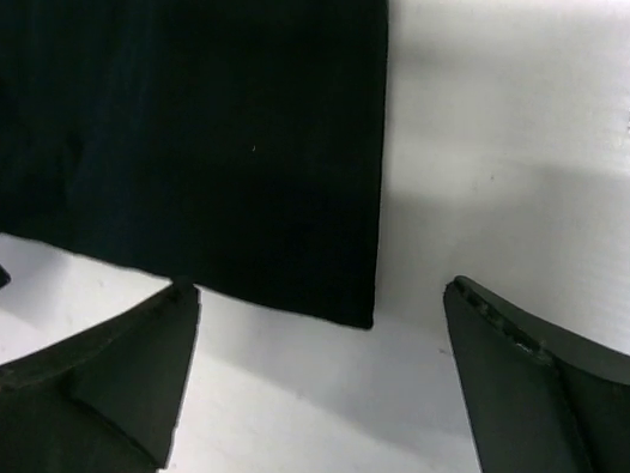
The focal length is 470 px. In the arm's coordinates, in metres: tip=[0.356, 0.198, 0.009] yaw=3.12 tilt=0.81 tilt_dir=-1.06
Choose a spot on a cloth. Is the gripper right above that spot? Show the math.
Cloth: pixel (163, 91)
Where the gripper would land: (347, 272)
Error right in the image ≈ -0.072 m
Error up in the image ≈ 0.065 m
Image right, in the arm's axes = (cos(yaw), sin(yaw)) = (cos(3.12), sin(3.12)) = (-1.000, 0.022)
Image up, in the arm's axes = (-sin(yaw), cos(yaw)) = (-0.022, -1.000)
Move = error right * image right + error up * image up = -0.072 * (-1.000, 0.022) + 0.065 * (-0.022, -1.000) = (0.071, -0.067) m
New position = tip + move = (0.356, 0.198) + (0.071, -0.067) = (0.427, 0.131) m
Length of the move = sqrt(0.071^2 + (-0.067)^2) = 0.098 m
Lined up (within 0.02 m)? 0.098 >= 0.02, so no
